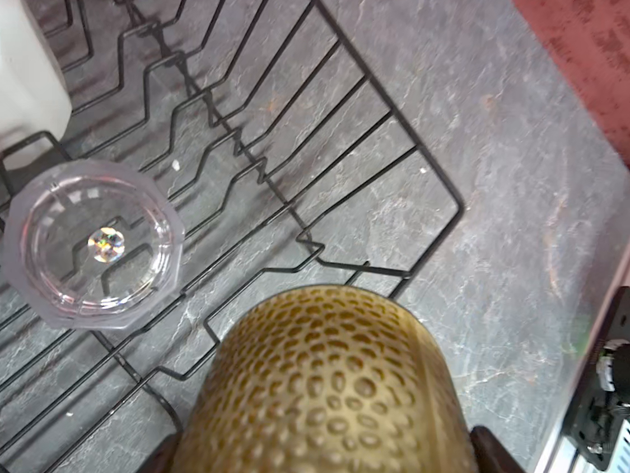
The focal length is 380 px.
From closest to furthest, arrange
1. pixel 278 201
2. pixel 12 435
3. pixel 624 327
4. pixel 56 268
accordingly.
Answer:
pixel 56 268 → pixel 12 435 → pixel 278 201 → pixel 624 327

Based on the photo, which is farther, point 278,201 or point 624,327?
point 624,327

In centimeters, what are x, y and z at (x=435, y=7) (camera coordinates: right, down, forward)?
(13.6, -24.0, 42.1)

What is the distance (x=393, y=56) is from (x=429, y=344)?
1.184ft

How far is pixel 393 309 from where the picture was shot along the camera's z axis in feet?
0.299

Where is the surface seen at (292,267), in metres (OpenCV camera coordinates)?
(-0.019, 0.024, 0.313)

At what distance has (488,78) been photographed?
438 mm

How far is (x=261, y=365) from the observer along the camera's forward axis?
7.8cm

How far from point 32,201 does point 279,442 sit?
138 millimetres

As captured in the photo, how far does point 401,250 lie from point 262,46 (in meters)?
0.213

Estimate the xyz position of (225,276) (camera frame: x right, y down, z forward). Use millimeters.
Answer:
(-68, 29, 293)

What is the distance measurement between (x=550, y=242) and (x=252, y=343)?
0.456 metres

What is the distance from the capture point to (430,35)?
0.413m

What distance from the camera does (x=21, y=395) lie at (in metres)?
0.235

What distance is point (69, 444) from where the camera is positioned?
0.241 metres

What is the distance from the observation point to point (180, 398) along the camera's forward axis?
0.881ft

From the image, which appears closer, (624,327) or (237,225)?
(237,225)

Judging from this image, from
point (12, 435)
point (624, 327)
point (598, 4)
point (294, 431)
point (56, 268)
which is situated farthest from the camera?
point (598, 4)

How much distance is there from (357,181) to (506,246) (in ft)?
0.623

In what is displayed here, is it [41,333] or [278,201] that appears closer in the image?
[41,333]

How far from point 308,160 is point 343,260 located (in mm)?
88

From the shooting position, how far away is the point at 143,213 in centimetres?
16.5

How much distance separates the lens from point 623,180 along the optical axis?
1.669 feet
